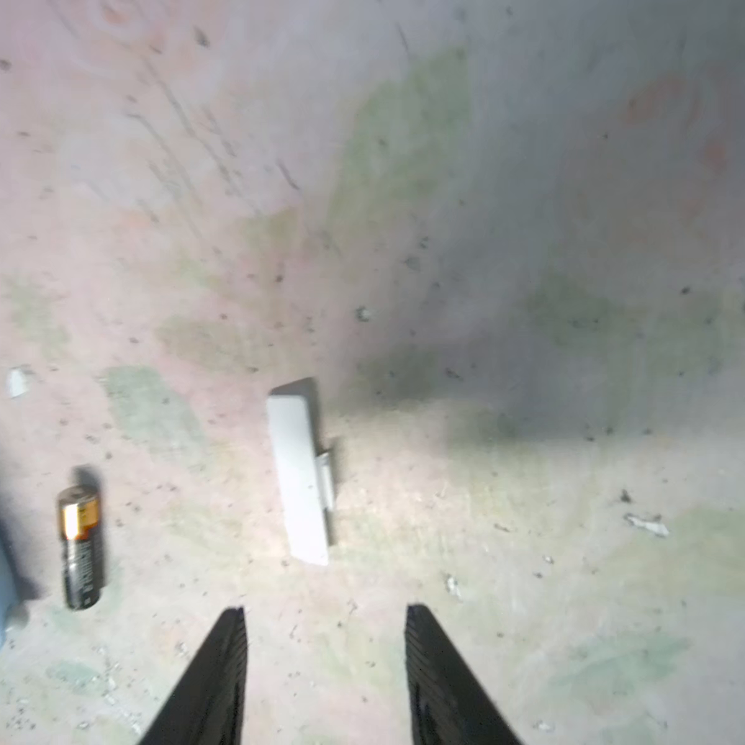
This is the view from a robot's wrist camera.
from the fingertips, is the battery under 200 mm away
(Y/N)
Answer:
Y
